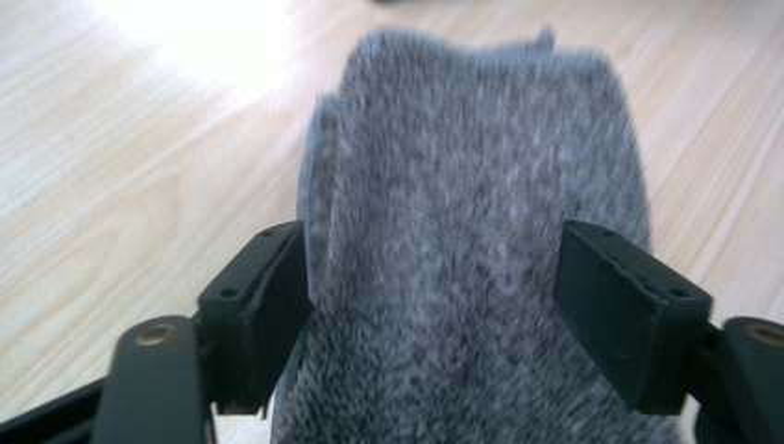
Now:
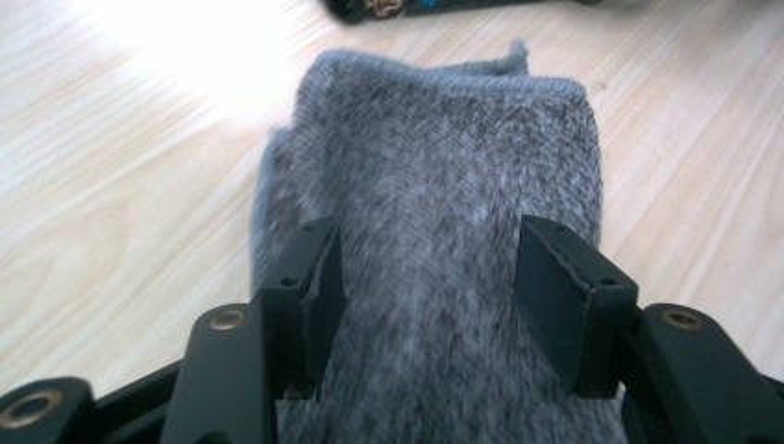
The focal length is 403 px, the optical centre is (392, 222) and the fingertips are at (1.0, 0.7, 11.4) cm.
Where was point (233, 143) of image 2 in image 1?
[276, 116]
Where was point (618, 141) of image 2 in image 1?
[647, 98]
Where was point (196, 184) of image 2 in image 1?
[243, 157]
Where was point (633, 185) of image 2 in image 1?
[663, 140]
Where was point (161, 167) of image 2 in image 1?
[209, 143]
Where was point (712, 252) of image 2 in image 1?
[743, 200]
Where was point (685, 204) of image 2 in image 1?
[714, 157]
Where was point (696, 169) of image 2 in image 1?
[723, 123]
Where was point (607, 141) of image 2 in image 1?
[636, 99]
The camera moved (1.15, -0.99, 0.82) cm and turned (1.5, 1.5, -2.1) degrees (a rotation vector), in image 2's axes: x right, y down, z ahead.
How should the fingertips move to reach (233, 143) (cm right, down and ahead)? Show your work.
In image 1: (276, 116)
Lens distortion: small
With the camera's turn undone = (276, 116) rotated by (-1.5, -1.5, 2.1) degrees = (269, 122)
Disparity in x = 269 - 233 = 36 px
Pixels from centre = 269 - 392 = -123 px
Depth = (focal length * move right - pixels from centre * move ahead) / disparity = (403 * 1.15 - (-123) * 0.82) / 36 = (463.45 - (-100.86)) / 36 = 564.31 / 36 = 15.7 cm
Right of the camera = (x - centre x) * depth / focal length = (233 - 392) * 15.7 / 403 = -6.2 cm
Down from the camera = (y - centre y) * depth / focal length = (143 - 222) * 15.7 / 403 = -3.1 cm
Offset = (right, down, depth) - fingertips = (-6.2, -3.1, 15.7) - (1.0, 0.7, 11.4) = (-7.2, -3.8, 4.3) cm
Between the fingers? no
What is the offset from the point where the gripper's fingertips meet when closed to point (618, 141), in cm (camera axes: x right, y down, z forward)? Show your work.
In image 1: (647, 98)
Lens distortion: small
With the camera's turn undone = (647, 98) rotated by (-1.5, -1.5, 2.1) degrees = (635, 120)
Disparity in y = 120 - 141 = -21 px
Pixels from centre = 120 - 222 = -102 px
Depth = (focal length * move down - pixels from centre * move ahead) / disparity = (403 * (-0.99) - (-102) * 0.82) / (-21) = (-398.97 - (-83.64)) / (-21) = -315.33 / (-21) = 15.0 cm
Right of the camera = (x - centre x) * depth / focal length = (618 - 392) * 15.0 / 403 = 8.4 cm
Down from the camera = (y - centre y) * depth / focal length = (141 - 222) * 15.0 / 403 = -3.0 cm
Offset = (right, down, depth) - fingertips = (8.4, -3.0, 15.0) - (1.0, 0.7, 11.4) = (7.4, -3.7, 3.6) cm
Between the fingers? no
